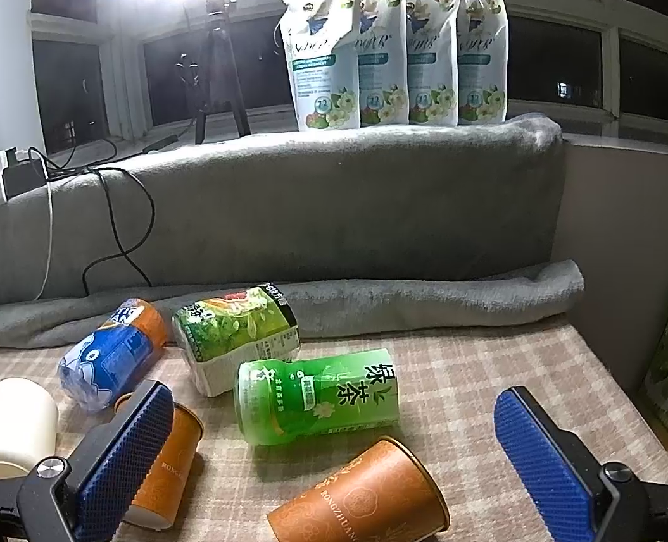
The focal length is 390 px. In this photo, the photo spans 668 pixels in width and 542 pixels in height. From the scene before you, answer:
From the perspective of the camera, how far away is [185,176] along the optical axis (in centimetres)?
38.0

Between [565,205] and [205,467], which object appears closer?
[205,467]

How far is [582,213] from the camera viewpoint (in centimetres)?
39.5

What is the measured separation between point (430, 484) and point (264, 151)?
1.074 feet

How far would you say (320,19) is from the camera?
41.7 centimetres

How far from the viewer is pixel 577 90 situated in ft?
3.356

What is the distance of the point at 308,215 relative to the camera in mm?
399

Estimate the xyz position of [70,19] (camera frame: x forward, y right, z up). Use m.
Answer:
(0.664, -0.666, 0.645)

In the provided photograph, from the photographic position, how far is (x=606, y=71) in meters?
0.953

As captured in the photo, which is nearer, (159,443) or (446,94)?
(159,443)

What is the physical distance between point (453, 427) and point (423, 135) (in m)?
0.276

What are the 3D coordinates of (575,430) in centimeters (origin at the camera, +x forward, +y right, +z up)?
(25.0, 19.4, -12.7)

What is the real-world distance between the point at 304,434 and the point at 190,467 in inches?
3.79

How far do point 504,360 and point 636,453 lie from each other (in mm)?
159

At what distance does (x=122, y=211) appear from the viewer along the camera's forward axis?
0.390 m

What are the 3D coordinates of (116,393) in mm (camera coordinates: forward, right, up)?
(310, -202, -113)

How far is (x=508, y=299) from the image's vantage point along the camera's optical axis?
0.368 meters

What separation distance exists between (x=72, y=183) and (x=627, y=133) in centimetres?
154.3

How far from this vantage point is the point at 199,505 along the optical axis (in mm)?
229

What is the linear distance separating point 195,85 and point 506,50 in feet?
1.293

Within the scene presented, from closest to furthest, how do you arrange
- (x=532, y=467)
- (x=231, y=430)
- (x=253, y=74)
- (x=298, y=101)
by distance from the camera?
(x=532, y=467), (x=231, y=430), (x=298, y=101), (x=253, y=74)

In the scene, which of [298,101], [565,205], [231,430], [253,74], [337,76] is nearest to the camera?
[231,430]

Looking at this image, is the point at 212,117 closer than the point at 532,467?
No
